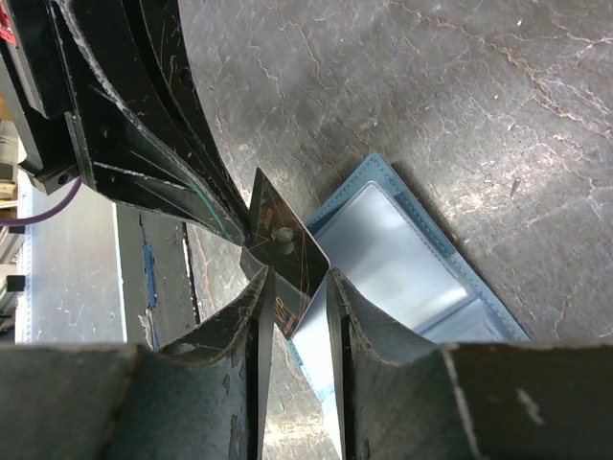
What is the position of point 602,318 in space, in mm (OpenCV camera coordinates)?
(98, 29, 122)

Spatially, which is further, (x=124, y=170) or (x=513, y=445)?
(x=124, y=170)

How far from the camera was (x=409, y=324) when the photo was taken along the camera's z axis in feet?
0.506

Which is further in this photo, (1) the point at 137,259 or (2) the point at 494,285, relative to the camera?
(1) the point at 137,259

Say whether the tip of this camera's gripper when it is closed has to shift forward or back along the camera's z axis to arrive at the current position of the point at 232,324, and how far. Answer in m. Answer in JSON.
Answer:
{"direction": "back", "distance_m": 0.059}

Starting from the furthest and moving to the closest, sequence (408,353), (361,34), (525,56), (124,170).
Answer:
(361,34) → (124,170) → (525,56) → (408,353)

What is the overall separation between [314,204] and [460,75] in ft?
0.314

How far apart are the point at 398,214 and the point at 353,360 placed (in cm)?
8.7

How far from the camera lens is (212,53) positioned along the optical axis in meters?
0.301

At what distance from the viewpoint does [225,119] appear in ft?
0.916

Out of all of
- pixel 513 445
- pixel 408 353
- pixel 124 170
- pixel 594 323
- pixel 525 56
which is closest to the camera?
pixel 513 445

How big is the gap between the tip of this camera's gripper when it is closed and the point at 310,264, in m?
0.019

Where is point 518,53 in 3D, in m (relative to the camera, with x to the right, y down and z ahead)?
(0.084, -0.070, 0.146)

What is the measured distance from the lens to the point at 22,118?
0.501 feet

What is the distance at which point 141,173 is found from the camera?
7.02 inches

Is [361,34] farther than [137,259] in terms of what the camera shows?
No

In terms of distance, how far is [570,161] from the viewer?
13.2 centimetres

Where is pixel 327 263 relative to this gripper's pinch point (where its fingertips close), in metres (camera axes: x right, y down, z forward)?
(0.012, -0.004, 0.014)

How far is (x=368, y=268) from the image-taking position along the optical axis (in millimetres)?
162

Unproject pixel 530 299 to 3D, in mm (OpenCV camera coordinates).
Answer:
(83, 25, 136)

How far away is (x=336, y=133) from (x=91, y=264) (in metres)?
0.364

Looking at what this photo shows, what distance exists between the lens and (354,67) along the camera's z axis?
0.200 meters

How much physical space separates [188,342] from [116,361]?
0.047 meters

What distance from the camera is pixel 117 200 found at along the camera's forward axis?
0.628 ft

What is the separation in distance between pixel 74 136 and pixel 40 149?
0.016 m

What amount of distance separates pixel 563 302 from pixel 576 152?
0.173ft

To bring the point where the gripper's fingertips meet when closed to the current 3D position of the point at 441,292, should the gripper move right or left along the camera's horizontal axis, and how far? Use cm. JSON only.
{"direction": "right", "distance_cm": 5.5}
